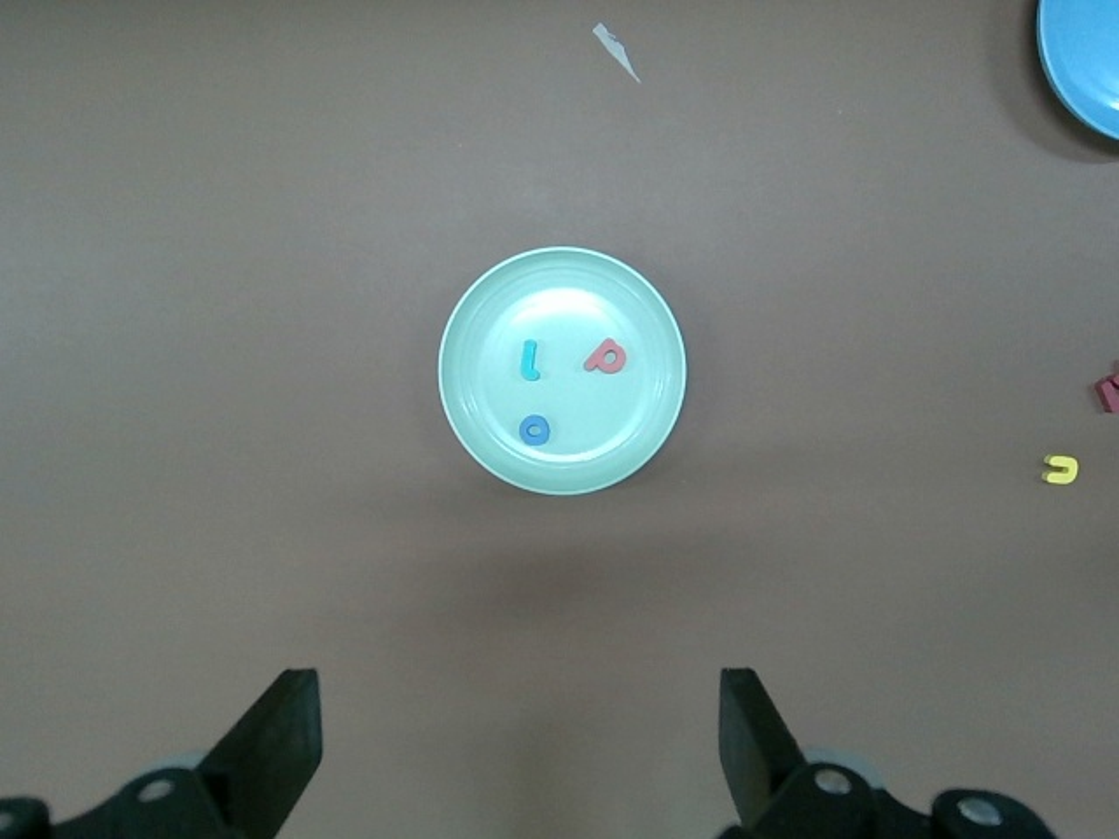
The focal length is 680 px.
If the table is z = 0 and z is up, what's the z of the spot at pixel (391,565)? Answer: Approx. 0 mm
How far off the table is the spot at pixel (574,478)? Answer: Approx. 18 mm
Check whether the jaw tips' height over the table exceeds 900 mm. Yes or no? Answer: No
